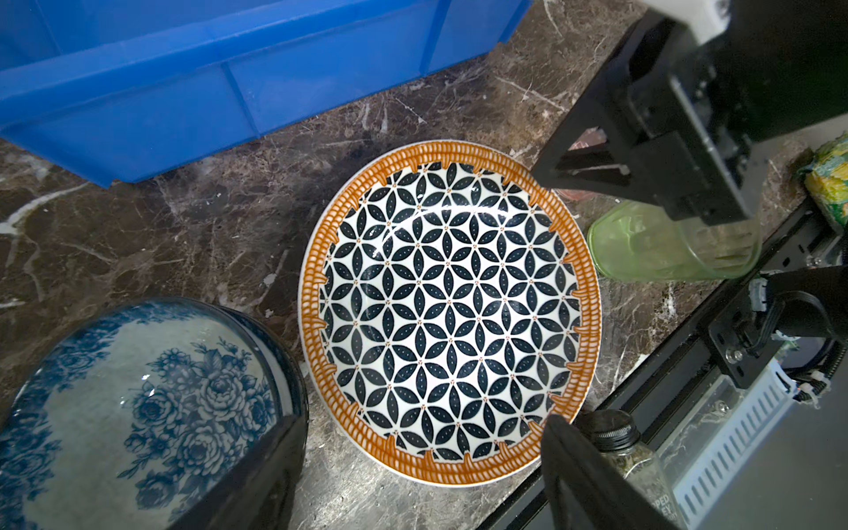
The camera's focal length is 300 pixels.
[INFO] the blue bin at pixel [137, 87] side relative to gripper (left/right): left
[INFO] the blue-white floral bowl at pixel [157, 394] depth along approach from the jaw tips (mm): 52
[INFO] L/R offset from the fingertips to the blue-white floral bowl (mm): 137 left
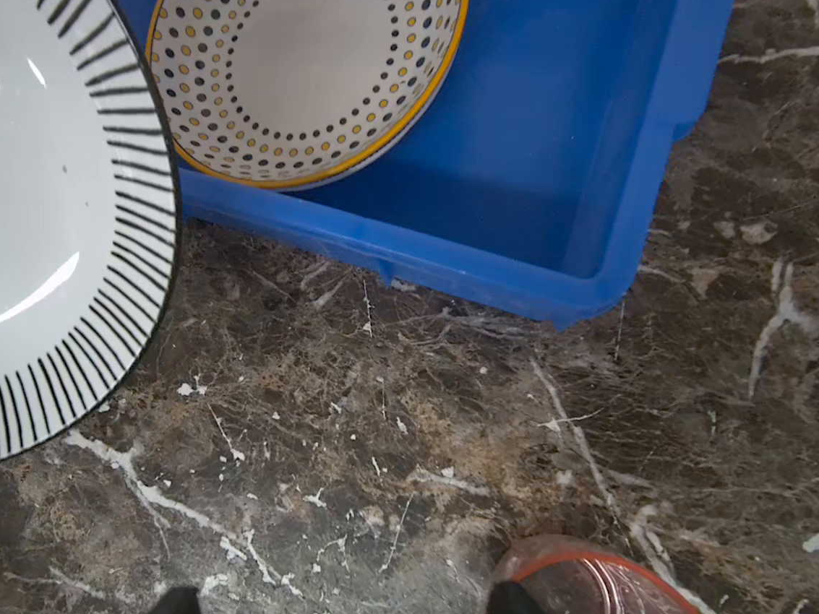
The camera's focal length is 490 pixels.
[INFO] the blue plastic bin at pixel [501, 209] side relative to gripper (left/right): right
[INFO] the blue plastic bin depth along approach from the jaw tips (mm): 226
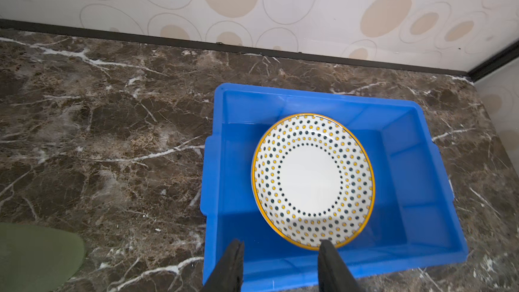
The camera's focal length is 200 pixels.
[INFO] the dotted plate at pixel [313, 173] side relative to gripper (left/right): right
[INFO] the blue plastic bin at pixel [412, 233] depth along approach from the jaw tips (mm): 189
